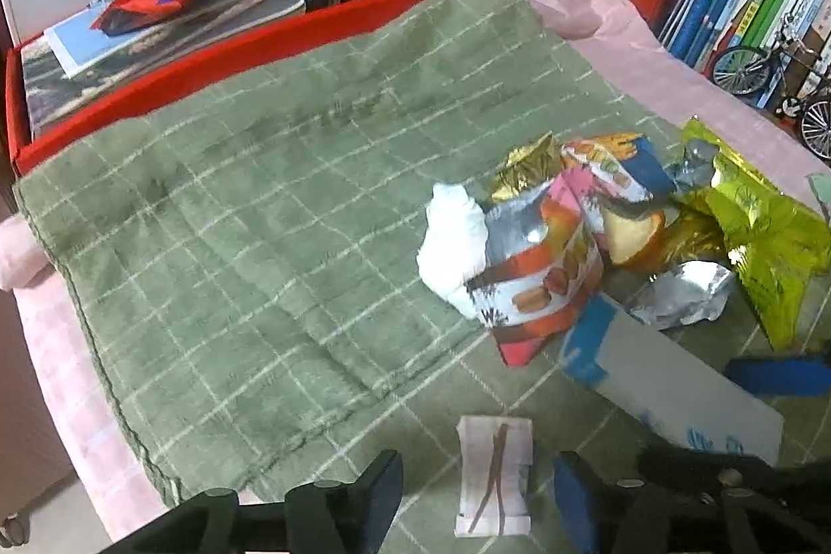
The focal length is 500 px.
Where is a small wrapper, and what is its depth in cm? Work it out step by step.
Position in the image: (493, 475)
Edge pixels: (461, 476), (529, 478)
Size in pixels = √((529 − 461)² + (478 − 476)²) = 68 px
True size ≈ 2.6 cm
Depth = focal length × true size / size in pixels = 500 × 2.6 / 68 = 19.1 cm
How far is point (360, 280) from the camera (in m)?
0.216
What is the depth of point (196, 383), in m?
0.178
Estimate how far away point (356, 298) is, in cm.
21.0
